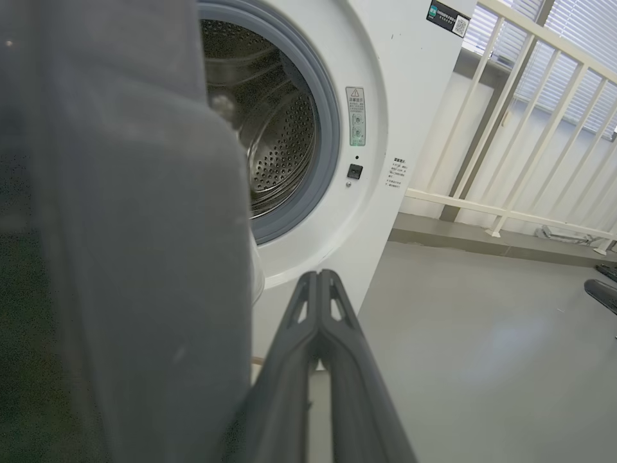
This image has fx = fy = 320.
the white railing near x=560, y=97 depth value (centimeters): 120.1
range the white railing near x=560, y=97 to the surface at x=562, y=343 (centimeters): 95.6
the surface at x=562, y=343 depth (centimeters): 97.0
